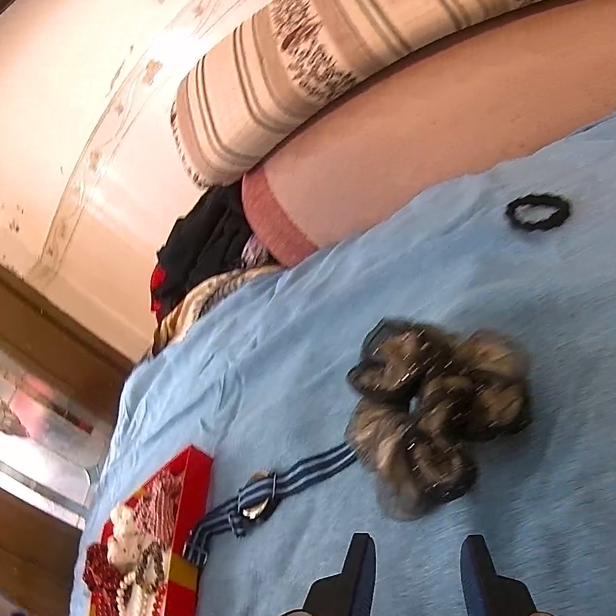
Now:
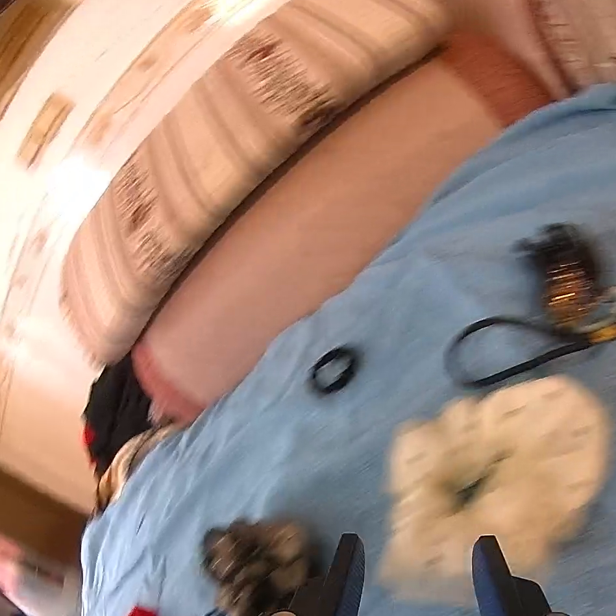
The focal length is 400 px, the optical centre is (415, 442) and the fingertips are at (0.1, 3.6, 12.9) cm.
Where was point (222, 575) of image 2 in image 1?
[390, 389]
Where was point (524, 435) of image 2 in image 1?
out of view
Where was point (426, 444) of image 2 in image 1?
out of view
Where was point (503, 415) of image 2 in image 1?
out of view
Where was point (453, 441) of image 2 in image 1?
out of view
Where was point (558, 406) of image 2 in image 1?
out of view
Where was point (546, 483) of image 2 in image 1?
out of view
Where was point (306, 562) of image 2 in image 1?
[521, 392]
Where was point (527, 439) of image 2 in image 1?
out of view
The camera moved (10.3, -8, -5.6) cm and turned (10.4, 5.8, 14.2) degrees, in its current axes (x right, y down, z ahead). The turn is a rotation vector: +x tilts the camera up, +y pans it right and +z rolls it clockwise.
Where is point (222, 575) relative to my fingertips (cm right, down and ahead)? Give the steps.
In image 1: (390, 389)
Lens distortion: too large to triangulate
Depth ≈ 25.5 cm
Right of the camera ≈ -14.0 cm
Down from the camera ≈ 9.7 cm
From the fingertips = (right, down, depth) - fingertips = (-14.0, 9.7, 25.5) - (0.1, 3.6, 12.9) = (-14.1, 6.1, 12.6) cm
Between the fingers? no
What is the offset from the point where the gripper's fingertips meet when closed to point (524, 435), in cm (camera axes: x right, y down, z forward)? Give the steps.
In image 1: out of view, so can't triangulate
Depth ≈ 17.5 cm
Right of the camera = (x - centre x) · depth / focal length = (524 - 415) · 17.5 / 400 = 4.8 cm
Down from the camera = (y - centre y) · depth / focal length = (435 - 442) · 17.5 / 400 = -0.3 cm
From the fingertips = (right, down, depth) - fingertips = (4.8, -0.3, 17.5) - (0.1, 3.6, 12.9) = (4.7, -3.9, 4.6) cm
Between the fingers? no
